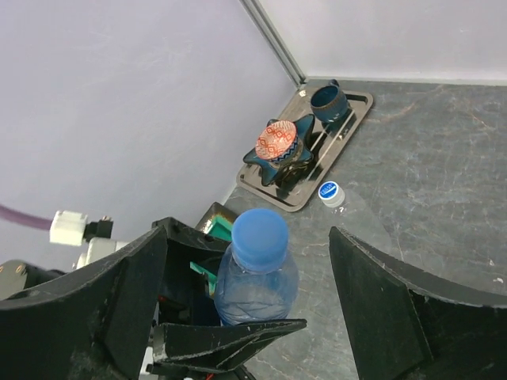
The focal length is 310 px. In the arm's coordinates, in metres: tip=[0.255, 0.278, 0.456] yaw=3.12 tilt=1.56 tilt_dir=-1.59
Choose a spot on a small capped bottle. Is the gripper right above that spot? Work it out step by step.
Small capped bottle: pixel (329, 192)
Spot straight below the gripper: (273, 253)
Error right in the picture ≈ -0.019 m (as if seen from straight overhead; perspective puts the point's pixel right of the landing spot)
Error up in the picture ≈ 0.183 m
Picture right, in the arm's axes = (cos(yaw), sin(yaw)) = (cos(3.12), sin(3.12)) = (-1.000, 0.022)
Picture up, in the arm's axes = (-sin(yaw), cos(yaw)) = (-0.022, -1.000)
Move = error right × picture right + error up × picture up = -0.019 × (-1.000, 0.022) + 0.183 × (-0.022, -1.000) = (0.015, -0.183) m
Target = tip + move = (0.255, 0.278) + (0.015, -0.183) = (0.270, 0.095) m
Distance to move = √(0.015² + (-0.183)²) = 0.184 m
Lined up (within 0.02 m)? 0.184 ≥ 0.02, so no
